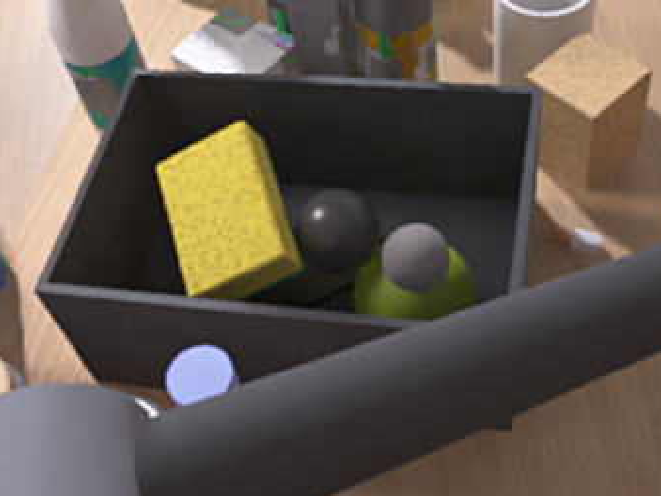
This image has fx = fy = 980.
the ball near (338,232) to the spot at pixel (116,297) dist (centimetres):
14.4
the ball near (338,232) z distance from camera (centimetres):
62.8
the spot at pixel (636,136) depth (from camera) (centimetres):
76.5
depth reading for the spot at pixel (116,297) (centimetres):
60.8
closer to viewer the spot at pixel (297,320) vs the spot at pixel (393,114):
spot at pixel (297,320)
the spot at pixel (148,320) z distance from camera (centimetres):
62.2
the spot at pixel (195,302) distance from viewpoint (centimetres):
59.8
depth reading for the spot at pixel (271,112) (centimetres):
73.2
